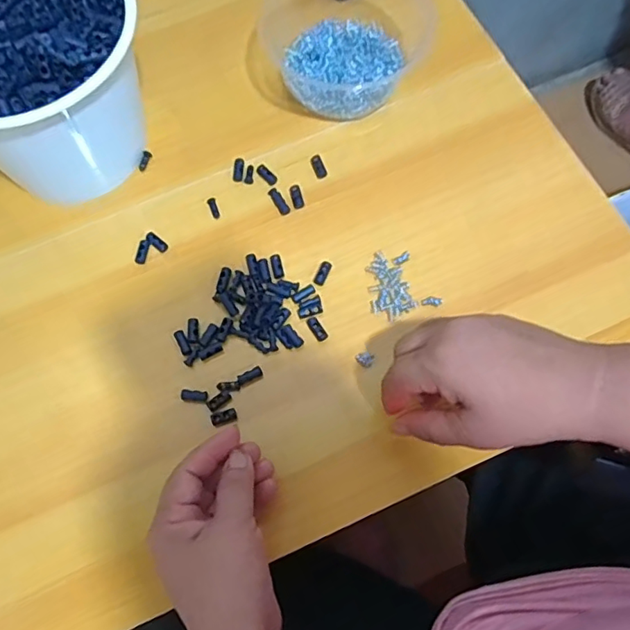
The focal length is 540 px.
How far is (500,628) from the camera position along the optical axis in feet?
1.088

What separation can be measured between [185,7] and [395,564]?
71.6 centimetres

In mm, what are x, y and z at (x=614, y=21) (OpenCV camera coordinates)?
(514, -497, 1030)

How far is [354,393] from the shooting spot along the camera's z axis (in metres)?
0.390

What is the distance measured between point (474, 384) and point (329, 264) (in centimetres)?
17.2

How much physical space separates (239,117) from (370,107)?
0.363 ft

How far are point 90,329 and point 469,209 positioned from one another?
1.030 feet

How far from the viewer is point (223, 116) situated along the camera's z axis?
19.07 inches

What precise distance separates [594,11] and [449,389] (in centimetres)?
94.0

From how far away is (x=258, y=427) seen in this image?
0.381 meters

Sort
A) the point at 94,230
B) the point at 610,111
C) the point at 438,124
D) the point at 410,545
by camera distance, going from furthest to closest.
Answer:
the point at 610,111, the point at 410,545, the point at 438,124, the point at 94,230

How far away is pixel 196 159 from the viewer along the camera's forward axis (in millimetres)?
465

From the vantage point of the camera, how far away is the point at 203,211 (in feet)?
1.469

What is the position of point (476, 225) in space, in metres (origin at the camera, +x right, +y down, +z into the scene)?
(0.128, -0.068, 0.453)

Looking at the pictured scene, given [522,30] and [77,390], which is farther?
[522,30]

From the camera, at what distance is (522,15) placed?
0.926m

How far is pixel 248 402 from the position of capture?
38.8 cm

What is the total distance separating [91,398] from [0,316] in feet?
0.354

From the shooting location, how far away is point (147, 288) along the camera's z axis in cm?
42.0

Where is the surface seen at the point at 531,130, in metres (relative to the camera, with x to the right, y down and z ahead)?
(0.179, -0.150, 0.483)

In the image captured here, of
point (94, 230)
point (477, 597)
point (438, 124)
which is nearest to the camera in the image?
point (477, 597)

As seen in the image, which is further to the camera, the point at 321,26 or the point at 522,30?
the point at 522,30

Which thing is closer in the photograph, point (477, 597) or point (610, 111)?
point (477, 597)
